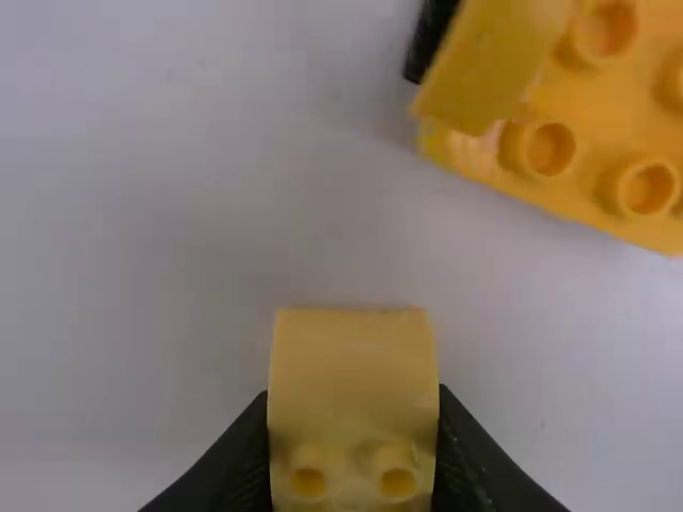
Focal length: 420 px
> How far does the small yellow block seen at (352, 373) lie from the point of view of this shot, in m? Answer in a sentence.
The small yellow block seen at (352, 373) has a depth from the camera of 0.076 m.
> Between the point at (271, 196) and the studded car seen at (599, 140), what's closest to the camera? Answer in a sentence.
Of the point at (271, 196) and the studded car seen at (599, 140), the one in front from the camera's view is the studded car seen at (599, 140).
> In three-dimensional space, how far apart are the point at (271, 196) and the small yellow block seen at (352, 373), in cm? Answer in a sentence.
The small yellow block seen at (352, 373) lies at a distance from the point at (271, 196) of about 3.8 cm.
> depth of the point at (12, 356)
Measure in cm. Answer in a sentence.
The point at (12, 356) lies at roughly 9.6 cm from the camera.
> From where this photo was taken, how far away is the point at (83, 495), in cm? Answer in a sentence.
The estimated depth of the point at (83, 495) from the camera is 10.8 cm.
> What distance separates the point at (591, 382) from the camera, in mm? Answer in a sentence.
The point at (591, 382) is at a depth of 98 mm.
